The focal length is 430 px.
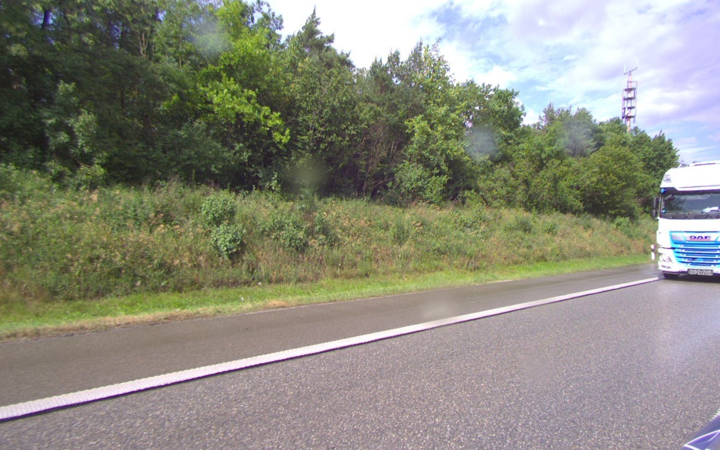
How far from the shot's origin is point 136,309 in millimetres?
8771

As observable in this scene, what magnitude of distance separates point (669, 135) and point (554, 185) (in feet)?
82.4

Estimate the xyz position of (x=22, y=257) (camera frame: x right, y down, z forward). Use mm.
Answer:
(-6983, 654, 8770)

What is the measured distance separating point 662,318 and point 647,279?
7967 millimetres

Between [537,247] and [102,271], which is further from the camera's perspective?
[537,247]

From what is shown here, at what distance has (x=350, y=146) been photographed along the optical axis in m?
22.2

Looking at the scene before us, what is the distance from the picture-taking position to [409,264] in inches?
642

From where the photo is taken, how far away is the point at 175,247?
1111 centimetres

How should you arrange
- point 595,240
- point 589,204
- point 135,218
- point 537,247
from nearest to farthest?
1. point 135,218
2. point 537,247
3. point 595,240
4. point 589,204

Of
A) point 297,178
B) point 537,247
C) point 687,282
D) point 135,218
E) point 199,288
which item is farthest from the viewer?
point 537,247

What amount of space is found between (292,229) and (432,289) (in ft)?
15.6

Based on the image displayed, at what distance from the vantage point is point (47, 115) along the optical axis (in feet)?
38.9

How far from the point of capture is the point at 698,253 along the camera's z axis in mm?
14295

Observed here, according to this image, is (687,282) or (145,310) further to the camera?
(687,282)

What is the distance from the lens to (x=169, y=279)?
10.3 m

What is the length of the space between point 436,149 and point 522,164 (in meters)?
11.3

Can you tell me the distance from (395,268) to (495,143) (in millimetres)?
25543

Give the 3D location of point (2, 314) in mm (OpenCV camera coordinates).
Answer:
(-6615, 1596, 7832)

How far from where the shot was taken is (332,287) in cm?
1272

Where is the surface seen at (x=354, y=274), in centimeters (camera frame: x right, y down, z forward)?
(-17, 157, 1406)

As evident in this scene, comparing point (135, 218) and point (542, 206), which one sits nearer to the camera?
point (135, 218)

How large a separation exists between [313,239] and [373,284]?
2.44m

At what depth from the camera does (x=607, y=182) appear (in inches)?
1583
